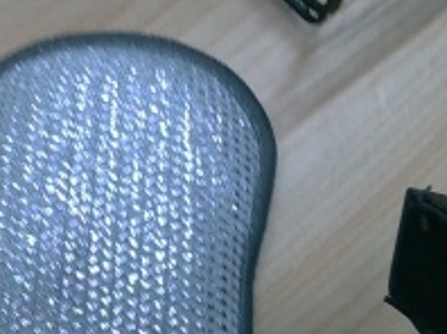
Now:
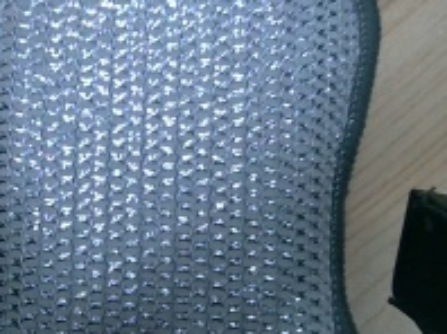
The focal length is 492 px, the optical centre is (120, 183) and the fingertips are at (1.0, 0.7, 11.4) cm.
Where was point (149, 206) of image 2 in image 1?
[93, 285]
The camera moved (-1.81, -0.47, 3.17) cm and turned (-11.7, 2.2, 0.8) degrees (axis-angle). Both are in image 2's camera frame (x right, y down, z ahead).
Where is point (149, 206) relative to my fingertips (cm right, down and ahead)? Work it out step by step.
In image 1: (93, 285)
Lens distortion: small
Without the rotation = (93, 285) rotated by (11.7, -2.2, -0.8) degrees = (75, 184)
Disparity in x = 75 − 149 = -74 px
Pixels from centre = 75 − 120 = -45 px
Depth = (focal length × move right − pixels from centre × move ahead) / disparity = (492 × (-1.81) − (-45) × 3.17) / (-74) = (-890.52 − (-142.65)) / (-74) = -747.87 / (-74) = 10.1 cm
Right of the camera = (x − centre x) × depth / focal length = (149 − 120) × 10.1 / 492 = 0.6 cm
Down from the camera = (y − centre y) × depth / focal length = (206 − 183) × 10.1 / 492 = 0.5 cm
From the fingertips = (right, down, depth) − fingertips = (0.6, 0.5, 10.1) − (1.0, 0.7, 11.4) = (-0.4, -0.2, -1.3) cm
Would the fingertips close on that exact spot? yes
